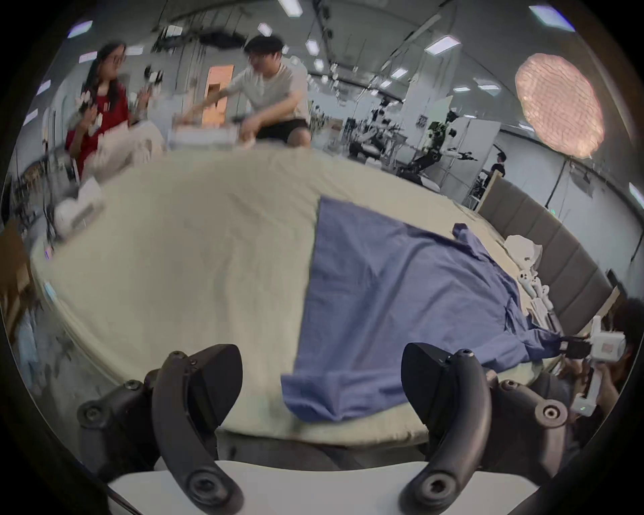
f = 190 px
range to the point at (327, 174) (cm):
66.3
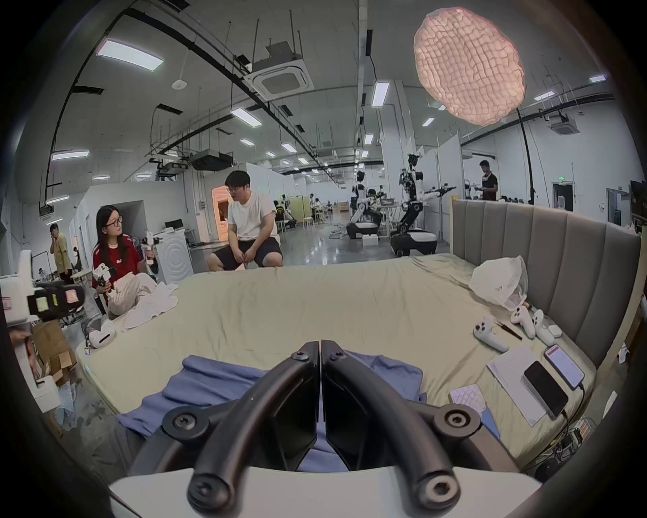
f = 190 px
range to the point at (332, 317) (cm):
62.9
